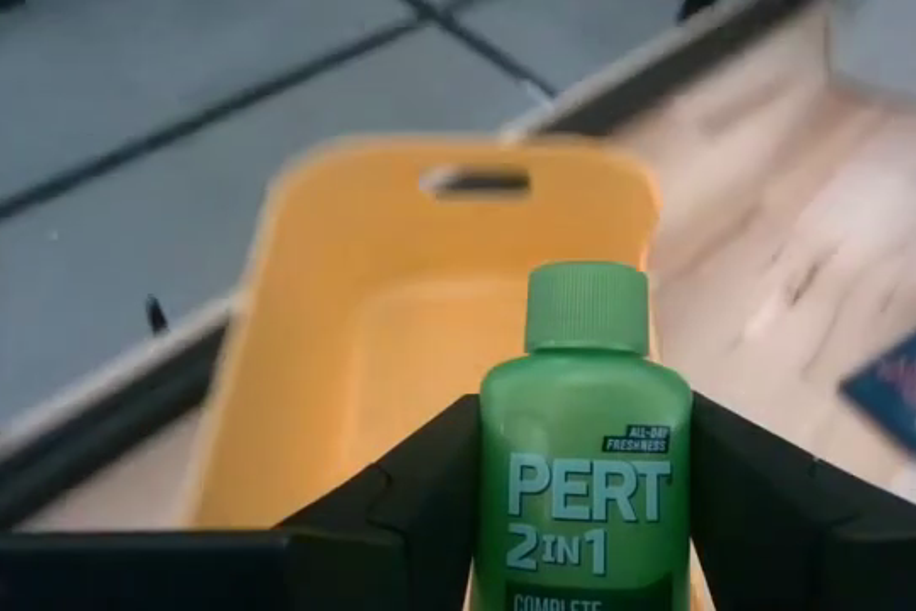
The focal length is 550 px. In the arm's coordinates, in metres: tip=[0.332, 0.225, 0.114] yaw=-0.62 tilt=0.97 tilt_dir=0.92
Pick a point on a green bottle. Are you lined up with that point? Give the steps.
Green bottle: at (582, 550)
Going straight down, the gripper lands at: (581, 406)
Error right in the image ≈ -0.003 m
Error up in the image ≈ -0.030 m
Image right, in the arm's axes = (cos(yaw), sin(yaw)) = (cos(-0.62), sin(-0.62)) = (0.814, -0.581)
Image up, in the arm's axes = (-sin(yaw), cos(yaw)) = (0.581, 0.814)
Move = error right · image right + error up · image up = -0.003 · (0.814, -0.581) + (-0.030) · (0.581, 0.814) = (-0.020, -0.023) m
Target = tip + move = (0.332, 0.225) + (-0.020, -0.023) = (0.312, 0.202) m
Distance to move = √((-0.020)² + (-0.023)²) = 0.030 m
Lined up (within 0.02 m)? 0.030 ≥ 0.02, so no
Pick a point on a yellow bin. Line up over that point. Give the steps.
Yellow bin: at (379, 321)
Going straight down, the gripper lands at: (581, 406)
Error right in the image ≈ -0.077 m
Error up in the image ≈ 0.095 m
Image right, in the arm's axes = (cos(yaw), sin(yaw)) = (cos(-0.62), sin(-0.62)) = (0.814, -0.581)
Image up, in the arm's axes = (-sin(yaw), cos(yaw)) = (0.581, 0.814)
Move = error right · image right + error up · image up = -0.077 · (0.814, -0.581) + 0.095 · (0.581, 0.814) = (-0.007, 0.122) m
Target = tip + move = (0.332, 0.225) + (-0.007, 0.122) = (0.325, 0.347) m
Distance to move = √((-0.007)² + 0.122²) = 0.122 m
Already lined up (within 0.02 m)? 0.122 ≥ 0.02, so no
